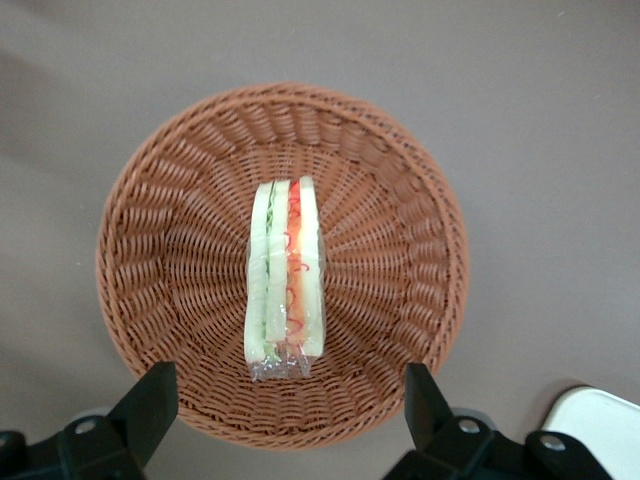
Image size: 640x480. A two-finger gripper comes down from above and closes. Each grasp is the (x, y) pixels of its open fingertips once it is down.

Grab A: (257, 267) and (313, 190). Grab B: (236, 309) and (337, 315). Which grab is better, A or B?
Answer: B

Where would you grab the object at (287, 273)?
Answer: [[230, 297], [342, 306]]

